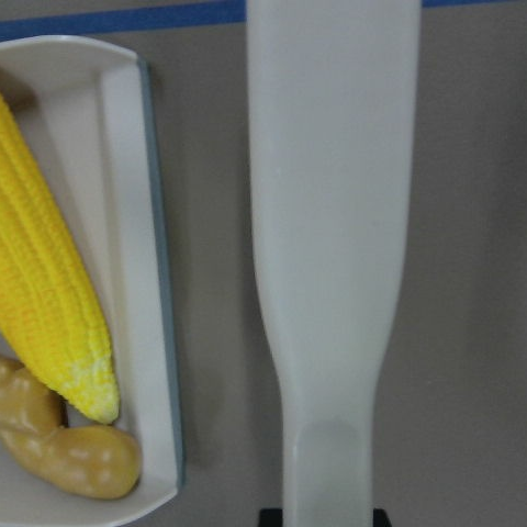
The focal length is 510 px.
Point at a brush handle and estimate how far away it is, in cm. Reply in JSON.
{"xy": [331, 63], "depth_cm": 9.3}
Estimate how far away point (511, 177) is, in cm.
20.7
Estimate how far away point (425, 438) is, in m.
0.233
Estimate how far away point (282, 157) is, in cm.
9.7
